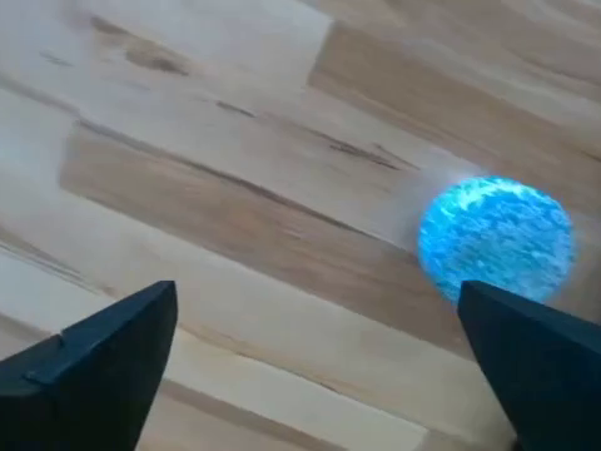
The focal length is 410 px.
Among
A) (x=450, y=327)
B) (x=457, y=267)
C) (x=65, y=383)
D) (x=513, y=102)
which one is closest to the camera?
(x=65, y=383)

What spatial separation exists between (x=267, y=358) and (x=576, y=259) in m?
0.181

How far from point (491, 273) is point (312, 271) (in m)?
0.090

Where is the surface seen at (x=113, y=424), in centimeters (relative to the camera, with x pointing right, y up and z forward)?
(-3.4, -3.6, 7.3)

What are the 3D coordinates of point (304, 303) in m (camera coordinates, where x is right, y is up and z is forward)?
(0.002, -0.045, 0.232)

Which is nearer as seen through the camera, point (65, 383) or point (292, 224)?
point (65, 383)

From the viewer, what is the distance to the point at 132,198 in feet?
0.710

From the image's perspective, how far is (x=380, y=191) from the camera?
0.214m

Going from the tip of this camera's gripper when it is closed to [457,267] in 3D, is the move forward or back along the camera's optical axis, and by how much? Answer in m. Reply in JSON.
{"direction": "forward", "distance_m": 0.072}

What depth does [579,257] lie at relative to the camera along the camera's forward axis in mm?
223

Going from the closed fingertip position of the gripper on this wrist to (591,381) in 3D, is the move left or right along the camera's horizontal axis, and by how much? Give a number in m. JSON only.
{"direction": "right", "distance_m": 0.042}

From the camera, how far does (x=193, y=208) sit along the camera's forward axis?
21.8 cm

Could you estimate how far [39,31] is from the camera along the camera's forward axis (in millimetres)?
194

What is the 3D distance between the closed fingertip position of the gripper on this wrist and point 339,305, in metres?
0.126

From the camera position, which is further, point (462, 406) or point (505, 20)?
point (462, 406)

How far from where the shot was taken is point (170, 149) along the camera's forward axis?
0.687ft

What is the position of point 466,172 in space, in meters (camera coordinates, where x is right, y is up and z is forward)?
(0.085, 0.027, 0.211)

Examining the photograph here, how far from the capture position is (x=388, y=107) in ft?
0.666

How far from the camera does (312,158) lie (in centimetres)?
21.0

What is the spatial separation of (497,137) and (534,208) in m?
0.049

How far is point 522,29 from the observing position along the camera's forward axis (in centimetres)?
19.3

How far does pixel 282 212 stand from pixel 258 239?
0.067 feet

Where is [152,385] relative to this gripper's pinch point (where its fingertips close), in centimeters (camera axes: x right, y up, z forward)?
(-4.0, -1.7, -2.0)

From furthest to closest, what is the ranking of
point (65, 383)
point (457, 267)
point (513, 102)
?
1. point (513, 102)
2. point (457, 267)
3. point (65, 383)

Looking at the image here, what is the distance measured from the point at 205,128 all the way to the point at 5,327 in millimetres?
175

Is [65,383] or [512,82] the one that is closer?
[65,383]

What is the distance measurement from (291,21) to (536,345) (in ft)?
0.566
